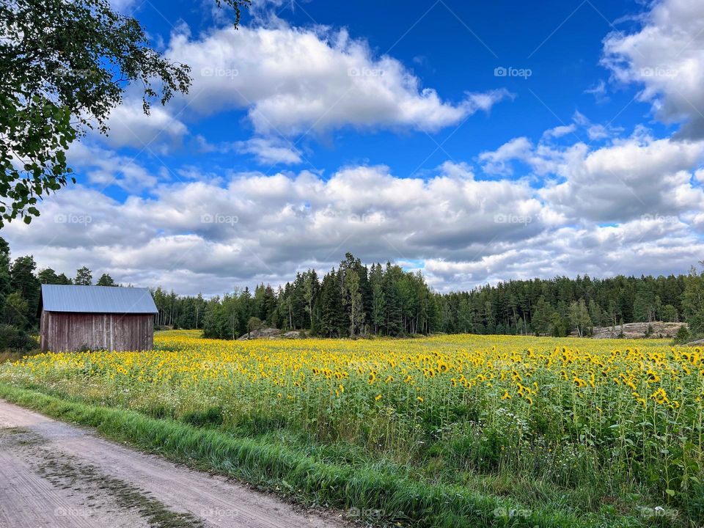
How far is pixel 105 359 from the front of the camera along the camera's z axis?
20.5 metres

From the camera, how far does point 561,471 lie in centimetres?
590

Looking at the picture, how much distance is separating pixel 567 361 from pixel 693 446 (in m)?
3.42

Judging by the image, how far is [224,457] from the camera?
6590mm

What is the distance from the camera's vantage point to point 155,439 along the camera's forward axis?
781cm

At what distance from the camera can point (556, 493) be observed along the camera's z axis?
5211 mm

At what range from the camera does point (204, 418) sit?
948 cm

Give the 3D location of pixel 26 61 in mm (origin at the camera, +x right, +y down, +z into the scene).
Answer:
(-5369, -3340, 7004)

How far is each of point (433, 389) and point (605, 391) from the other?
9.85ft

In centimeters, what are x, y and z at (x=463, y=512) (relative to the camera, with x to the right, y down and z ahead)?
(120, 267, 457)

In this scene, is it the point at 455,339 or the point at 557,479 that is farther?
the point at 455,339

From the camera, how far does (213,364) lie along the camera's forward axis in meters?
15.6

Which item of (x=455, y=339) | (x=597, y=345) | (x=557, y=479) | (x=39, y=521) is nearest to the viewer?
(x=39, y=521)

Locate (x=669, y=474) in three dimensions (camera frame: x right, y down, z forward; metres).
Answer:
(3.98, 2.63, 5.33)

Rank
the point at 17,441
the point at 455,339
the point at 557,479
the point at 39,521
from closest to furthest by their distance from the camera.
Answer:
the point at 39,521 → the point at 557,479 → the point at 17,441 → the point at 455,339

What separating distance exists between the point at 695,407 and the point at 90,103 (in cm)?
1162

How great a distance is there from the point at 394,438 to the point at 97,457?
16.6 feet

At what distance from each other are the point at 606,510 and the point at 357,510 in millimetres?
2786

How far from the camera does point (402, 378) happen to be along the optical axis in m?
9.48

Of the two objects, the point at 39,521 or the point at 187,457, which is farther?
the point at 187,457

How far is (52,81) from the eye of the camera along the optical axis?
7613 millimetres

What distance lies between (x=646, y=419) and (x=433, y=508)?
3722 millimetres

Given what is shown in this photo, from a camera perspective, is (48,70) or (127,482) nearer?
(127,482)
